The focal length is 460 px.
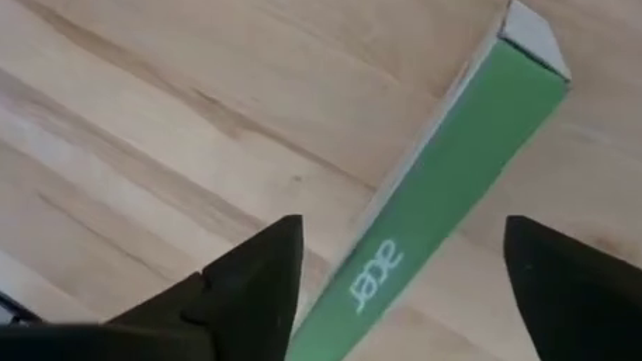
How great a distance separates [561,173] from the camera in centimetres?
15.6

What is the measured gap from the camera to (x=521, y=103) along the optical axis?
0.074m

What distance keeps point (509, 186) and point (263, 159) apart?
106 mm

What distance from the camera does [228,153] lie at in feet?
0.710

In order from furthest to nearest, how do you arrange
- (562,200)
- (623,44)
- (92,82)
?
(92,82), (562,200), (623,44)

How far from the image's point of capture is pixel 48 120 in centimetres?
25.7

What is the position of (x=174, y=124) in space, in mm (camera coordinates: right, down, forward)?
(-69, -27, 222)

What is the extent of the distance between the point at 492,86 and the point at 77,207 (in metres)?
0.269

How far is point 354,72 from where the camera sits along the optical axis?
0.174 meters

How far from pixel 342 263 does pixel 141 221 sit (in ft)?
0.614

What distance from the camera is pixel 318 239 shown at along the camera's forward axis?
0.216m

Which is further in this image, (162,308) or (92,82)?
(92,82)

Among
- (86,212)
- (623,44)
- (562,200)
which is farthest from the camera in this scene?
(86,212)

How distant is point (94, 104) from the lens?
23.8 centimetres

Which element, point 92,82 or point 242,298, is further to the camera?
point 92,82

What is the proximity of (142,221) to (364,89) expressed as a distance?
0.156 meters

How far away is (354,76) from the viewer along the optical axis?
175 mm

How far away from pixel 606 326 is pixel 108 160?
24.4 centimetres

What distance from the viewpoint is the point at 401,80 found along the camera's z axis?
0.549ft

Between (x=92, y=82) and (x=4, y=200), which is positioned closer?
(x=92, y=82)

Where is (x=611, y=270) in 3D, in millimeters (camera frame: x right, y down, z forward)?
(48, 15, 72)

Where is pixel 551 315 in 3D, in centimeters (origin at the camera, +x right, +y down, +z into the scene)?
(4.3, 2.5, 8.3)
